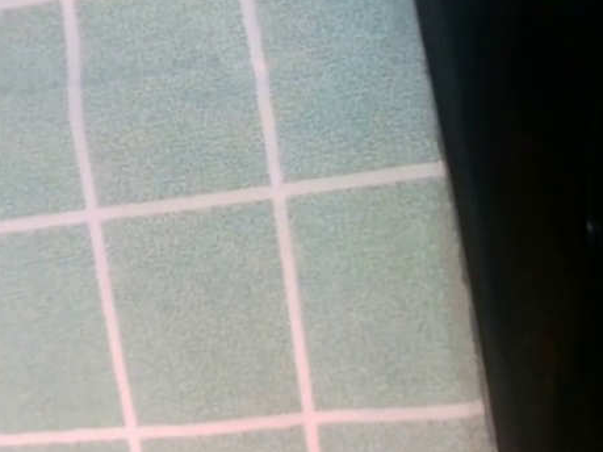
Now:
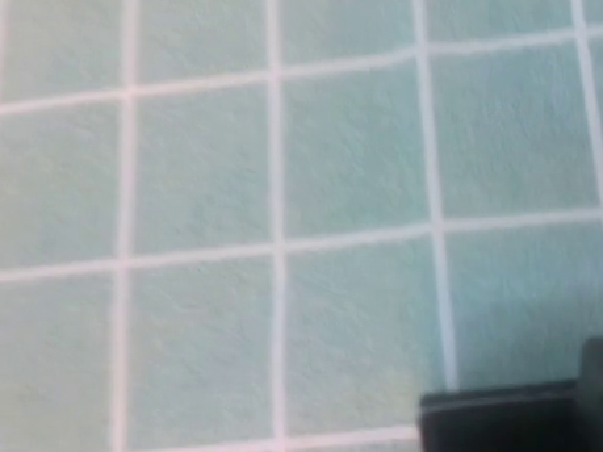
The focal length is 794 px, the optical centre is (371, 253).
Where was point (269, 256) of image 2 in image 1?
out of view
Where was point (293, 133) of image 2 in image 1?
out of view
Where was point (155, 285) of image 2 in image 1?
out of view
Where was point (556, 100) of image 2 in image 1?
out of view
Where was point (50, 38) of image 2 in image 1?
out of view
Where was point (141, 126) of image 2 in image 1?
out of view
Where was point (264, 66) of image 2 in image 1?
out of view
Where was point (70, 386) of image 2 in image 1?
out of view
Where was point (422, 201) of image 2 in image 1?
out of view
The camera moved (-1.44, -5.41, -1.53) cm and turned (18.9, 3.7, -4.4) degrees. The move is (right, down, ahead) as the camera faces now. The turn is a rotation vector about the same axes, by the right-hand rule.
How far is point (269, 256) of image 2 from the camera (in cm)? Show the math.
In image 1: out of view, so can't triangulate
Depth by eye ≈ 21.0 cm
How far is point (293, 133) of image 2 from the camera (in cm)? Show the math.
In image 1: out of view, so can't triangulate
Depth by eye ≈ 22.5 cm
